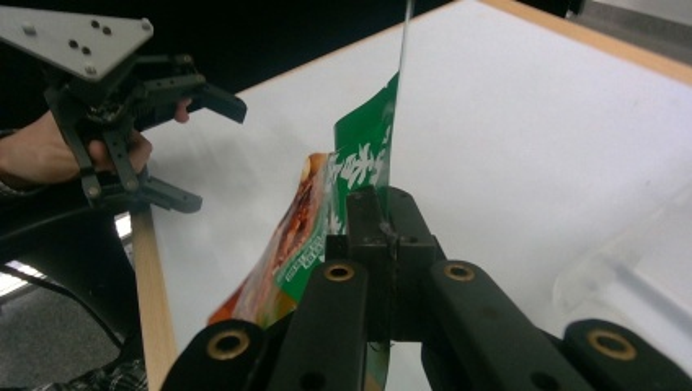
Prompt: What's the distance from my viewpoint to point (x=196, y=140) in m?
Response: Approx. 0.403 meters

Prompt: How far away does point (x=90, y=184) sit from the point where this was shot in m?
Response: Approx. 0.238 meters

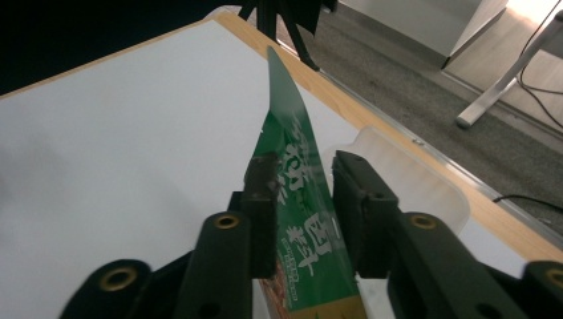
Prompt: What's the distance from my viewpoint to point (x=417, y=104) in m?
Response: Approx. 1.372 meters

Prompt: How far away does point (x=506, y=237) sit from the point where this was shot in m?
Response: Approx. 0.350 meters

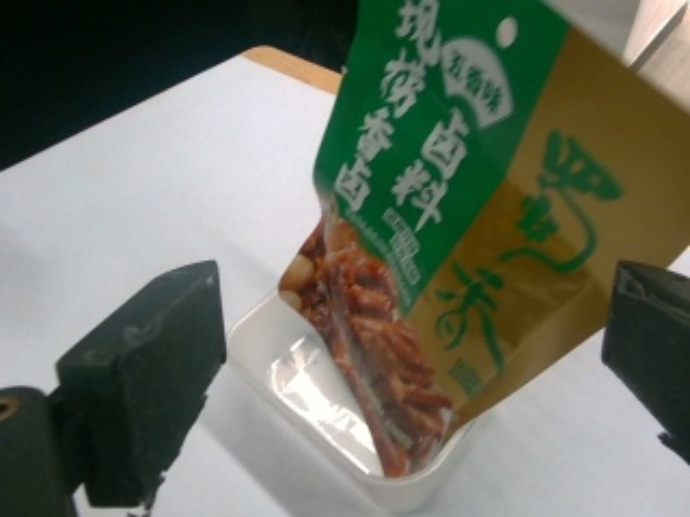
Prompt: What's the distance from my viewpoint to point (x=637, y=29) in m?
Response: Approx. 1.402 meters

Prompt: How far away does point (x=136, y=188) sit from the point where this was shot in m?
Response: Approx. 0.460 meters

